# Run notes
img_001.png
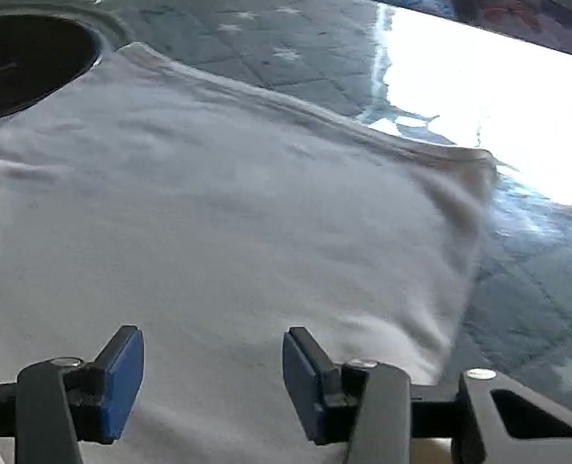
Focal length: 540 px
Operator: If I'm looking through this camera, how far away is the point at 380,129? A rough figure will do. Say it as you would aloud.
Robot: Thirty-six centimetres
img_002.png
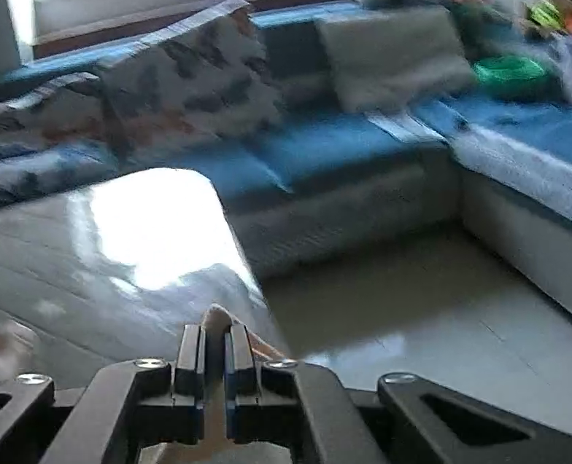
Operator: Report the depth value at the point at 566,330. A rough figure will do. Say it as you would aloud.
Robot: One hundred twenty-nine centimetres
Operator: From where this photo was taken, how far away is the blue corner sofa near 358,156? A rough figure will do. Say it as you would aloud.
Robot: One hundred fifty-seven centimetres
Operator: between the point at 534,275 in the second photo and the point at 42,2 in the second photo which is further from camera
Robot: The point at 42,2 in the second photo
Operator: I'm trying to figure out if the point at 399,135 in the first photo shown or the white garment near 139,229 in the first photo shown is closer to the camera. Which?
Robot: The white garment near 139,229 in the first photo shown
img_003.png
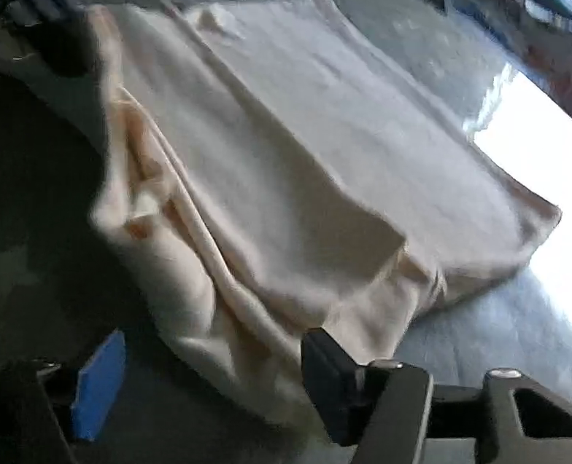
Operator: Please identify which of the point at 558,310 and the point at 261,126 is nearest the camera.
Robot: The point at 261,126
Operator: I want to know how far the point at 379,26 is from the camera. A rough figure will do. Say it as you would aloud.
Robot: Fifty-three centimetres
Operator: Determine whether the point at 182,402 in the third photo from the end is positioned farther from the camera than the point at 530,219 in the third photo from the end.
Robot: No
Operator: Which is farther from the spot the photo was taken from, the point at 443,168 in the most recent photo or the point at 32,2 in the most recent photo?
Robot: The point at 443,168 in the most recent photo
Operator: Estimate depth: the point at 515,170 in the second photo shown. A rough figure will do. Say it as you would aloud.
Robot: One hundred thirty-eight centimetres
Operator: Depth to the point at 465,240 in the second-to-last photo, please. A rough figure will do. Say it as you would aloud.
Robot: One hundred seventy-three centimetres
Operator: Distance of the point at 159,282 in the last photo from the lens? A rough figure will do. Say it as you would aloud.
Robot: Nineteen centimetres
